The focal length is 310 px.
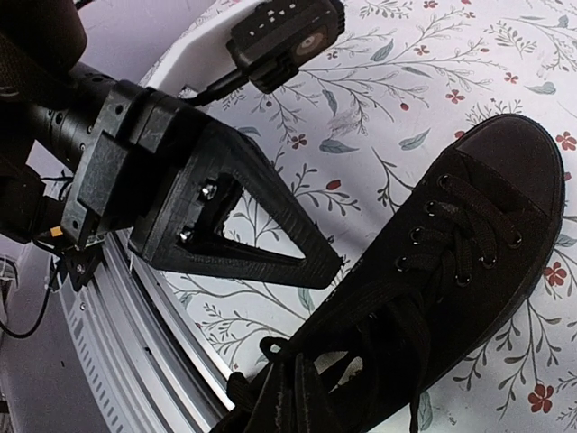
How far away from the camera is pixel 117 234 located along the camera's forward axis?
0.324 metres

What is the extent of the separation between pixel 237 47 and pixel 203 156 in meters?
0.047

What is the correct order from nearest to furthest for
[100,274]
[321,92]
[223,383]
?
[223,383] < [321,92] < [100,274]

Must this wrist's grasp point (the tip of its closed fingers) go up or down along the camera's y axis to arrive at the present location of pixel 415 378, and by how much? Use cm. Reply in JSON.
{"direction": "down", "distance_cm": 1.8}

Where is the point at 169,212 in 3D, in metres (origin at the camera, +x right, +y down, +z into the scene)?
(-0.047, -0.001, 0.114)

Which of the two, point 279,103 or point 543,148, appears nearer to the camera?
point 543,148

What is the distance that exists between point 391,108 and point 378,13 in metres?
0.138

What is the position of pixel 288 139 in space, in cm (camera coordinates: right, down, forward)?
(-0.2, -6.4, 25.5)

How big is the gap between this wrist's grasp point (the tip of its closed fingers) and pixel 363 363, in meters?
0.042

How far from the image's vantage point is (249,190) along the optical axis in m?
0.118

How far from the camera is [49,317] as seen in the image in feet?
1.117

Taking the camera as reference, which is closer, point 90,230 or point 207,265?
point 90,230

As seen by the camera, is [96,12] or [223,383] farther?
[96,12]

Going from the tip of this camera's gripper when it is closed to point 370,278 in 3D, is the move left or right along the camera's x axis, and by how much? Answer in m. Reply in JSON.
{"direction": "right", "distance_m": 0.037}

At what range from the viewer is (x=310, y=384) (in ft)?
0.246

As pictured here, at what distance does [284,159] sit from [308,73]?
0.319 ft

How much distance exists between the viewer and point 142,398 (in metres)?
0.226

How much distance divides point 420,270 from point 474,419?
0.339 feet

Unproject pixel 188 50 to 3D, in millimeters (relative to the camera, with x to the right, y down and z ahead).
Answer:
(-42, -68, 110)

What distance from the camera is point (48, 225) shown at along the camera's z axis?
31.2 cm

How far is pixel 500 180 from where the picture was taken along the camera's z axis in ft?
0.418

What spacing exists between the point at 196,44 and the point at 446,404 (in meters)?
0.223

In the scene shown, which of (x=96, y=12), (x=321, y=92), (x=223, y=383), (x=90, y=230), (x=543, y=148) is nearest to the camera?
(x=90, y=230)

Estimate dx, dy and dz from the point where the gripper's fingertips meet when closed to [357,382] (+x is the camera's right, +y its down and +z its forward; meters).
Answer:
(0.028, 0.020, 0.024)

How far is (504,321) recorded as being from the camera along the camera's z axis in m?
0.125

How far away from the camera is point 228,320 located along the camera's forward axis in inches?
8.58

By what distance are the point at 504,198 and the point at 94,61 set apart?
619 millimetres
